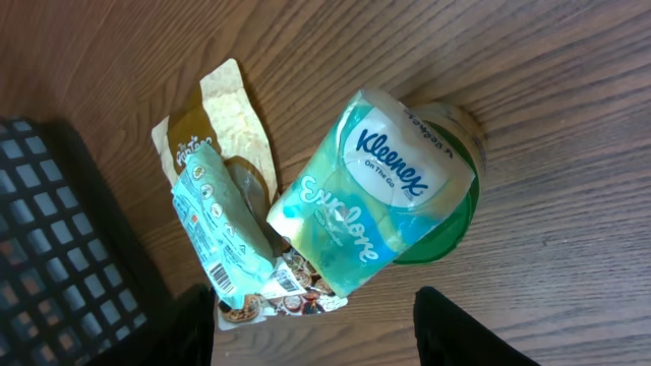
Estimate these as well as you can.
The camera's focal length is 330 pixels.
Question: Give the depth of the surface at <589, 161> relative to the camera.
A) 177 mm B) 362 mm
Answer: A

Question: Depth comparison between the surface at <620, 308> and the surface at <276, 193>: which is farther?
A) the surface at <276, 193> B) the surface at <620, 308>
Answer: A

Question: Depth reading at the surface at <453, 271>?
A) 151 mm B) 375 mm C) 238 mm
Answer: C

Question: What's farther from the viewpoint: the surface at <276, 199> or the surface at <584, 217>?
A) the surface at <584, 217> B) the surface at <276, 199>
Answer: B

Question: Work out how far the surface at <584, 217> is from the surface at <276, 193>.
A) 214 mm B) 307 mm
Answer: A

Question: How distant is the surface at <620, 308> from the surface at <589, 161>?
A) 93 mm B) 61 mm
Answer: A

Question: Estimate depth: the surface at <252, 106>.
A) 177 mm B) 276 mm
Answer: B

